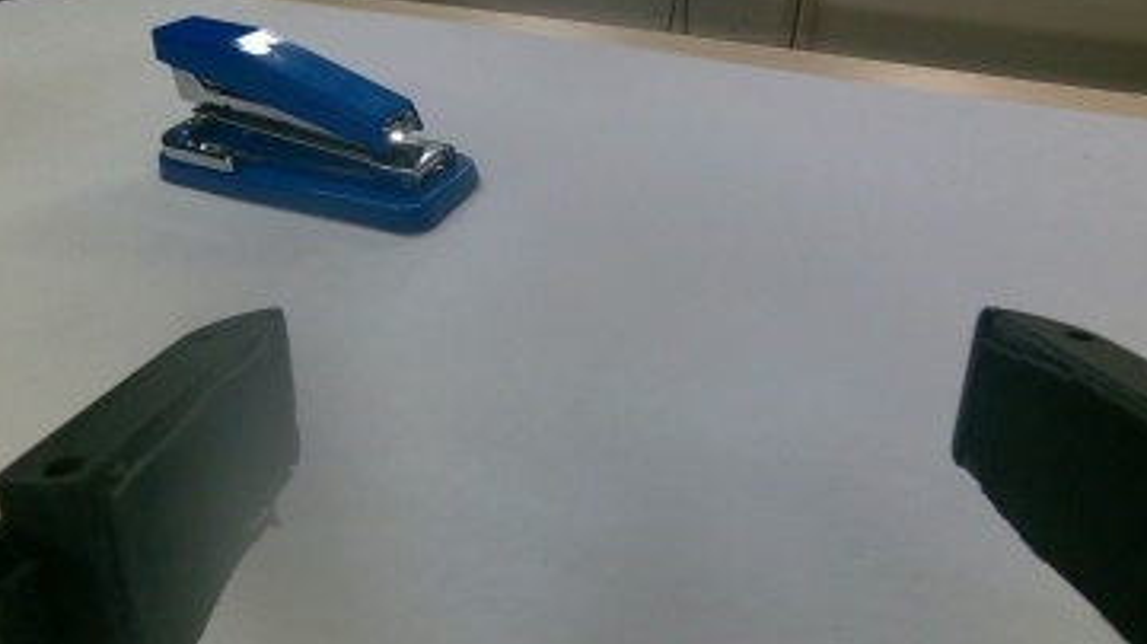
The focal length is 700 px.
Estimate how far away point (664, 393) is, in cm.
18.9
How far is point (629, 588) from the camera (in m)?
0.146
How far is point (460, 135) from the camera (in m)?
0.318
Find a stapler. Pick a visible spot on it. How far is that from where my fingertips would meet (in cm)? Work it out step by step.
Where the fingertips would meet: at (614, 326), depth ≈ 11.2 cm
Stapler: at (301, 138), depth ≈ 26.7 cm
Forward = object depth - fingertip depth = 26.7 - 11.2 = 15.5 cm
Right of the fingertips ≈ -10.9 cm
Down from the fingertips ≈ -6.3 cm
Total distance = sqrt(forward^2 + right^2 + down^2) = sqrt(15.5^2 + (-10.9)^2 + (-6.3)^2) = 20.0 cm
